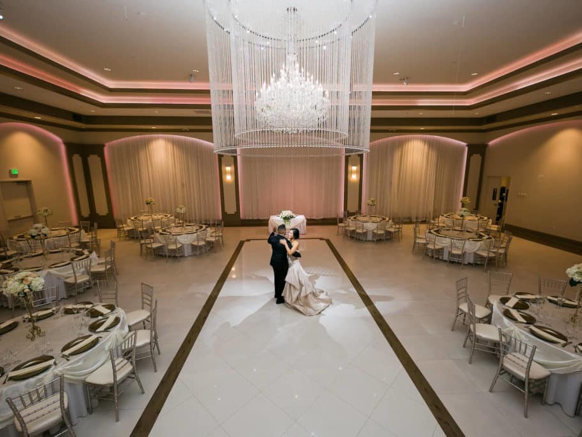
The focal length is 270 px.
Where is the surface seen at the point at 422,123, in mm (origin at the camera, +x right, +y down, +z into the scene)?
(5169, -3720, 10454)

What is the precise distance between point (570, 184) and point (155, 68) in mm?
12390

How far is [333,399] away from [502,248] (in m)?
6.46

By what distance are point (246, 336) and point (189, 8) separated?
199 inches

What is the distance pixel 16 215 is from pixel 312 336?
996 cm

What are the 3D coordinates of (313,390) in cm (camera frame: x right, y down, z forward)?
(27, 202, 317)

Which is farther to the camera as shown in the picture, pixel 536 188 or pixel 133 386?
pixel 536 188

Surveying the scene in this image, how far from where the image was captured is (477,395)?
3.04 m

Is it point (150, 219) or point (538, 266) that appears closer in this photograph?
point (538, 266)

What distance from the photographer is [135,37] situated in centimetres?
499

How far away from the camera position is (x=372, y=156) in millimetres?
11684

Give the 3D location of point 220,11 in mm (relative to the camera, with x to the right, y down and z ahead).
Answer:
(-871, -2566, 3374)

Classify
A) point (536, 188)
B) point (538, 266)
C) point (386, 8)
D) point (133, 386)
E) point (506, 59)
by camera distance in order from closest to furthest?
point (133, 386), point (386, 8), point (506, 59), point (538, 266), point (536, 188)

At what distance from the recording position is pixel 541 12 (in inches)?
158

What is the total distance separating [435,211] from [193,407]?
12.3 m

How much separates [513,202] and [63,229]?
15.6 meters

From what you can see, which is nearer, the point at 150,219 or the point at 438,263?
the point at 438,263

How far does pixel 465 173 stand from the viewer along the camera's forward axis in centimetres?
1177

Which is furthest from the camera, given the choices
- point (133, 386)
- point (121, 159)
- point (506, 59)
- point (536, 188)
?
point (121, 159)

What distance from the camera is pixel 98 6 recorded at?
13.2 ft

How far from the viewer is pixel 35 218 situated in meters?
9.19

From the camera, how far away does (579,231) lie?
8095mm

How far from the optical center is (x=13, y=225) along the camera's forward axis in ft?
27.8
